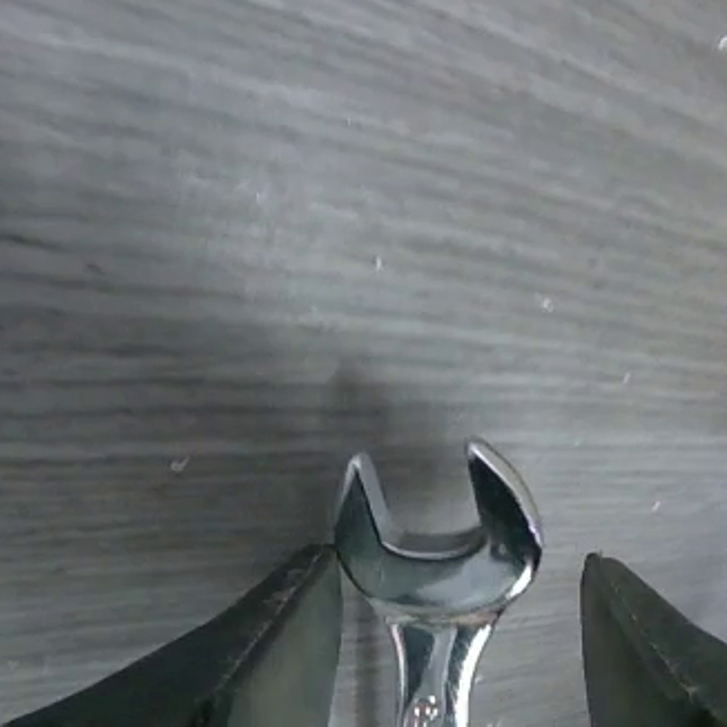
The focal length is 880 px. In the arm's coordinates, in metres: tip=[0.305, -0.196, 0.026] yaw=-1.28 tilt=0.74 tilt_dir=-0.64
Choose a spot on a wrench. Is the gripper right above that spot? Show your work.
Wrench: at (440, 587)
Spot straight below the gripper: (455, 566)
Gap right in the image ≈ -0.009 m
Gap up in the image ≈ 0.005 m (measured in the arm's xy plane; from this camera angle, the point appears below the landing spot)
Image right, in the arm's axes = (cos(yaw), sin(yaw)) = (cos(-1.28), sin(-1.28)) = (0.287, -0.958)
Image up, in the arm's axes = (-sin(yaw), cos(yaw)) = (0.958, 0.287)
Move = gap right × image right + gap up × image up = -0.009 × (0.287, -0.958) + 0.005 × (0.958, 0.287) = (0.002, 0.010) m
Target = tip + move = (0.305, -0.196) + (0.002, 0.010) = (0.307, -0.186) m
Distance to move = √(0.002² + 0.010²) = 0.010 m
Lined up (within 0.02 m)? 0.010 < 0.02, so yes
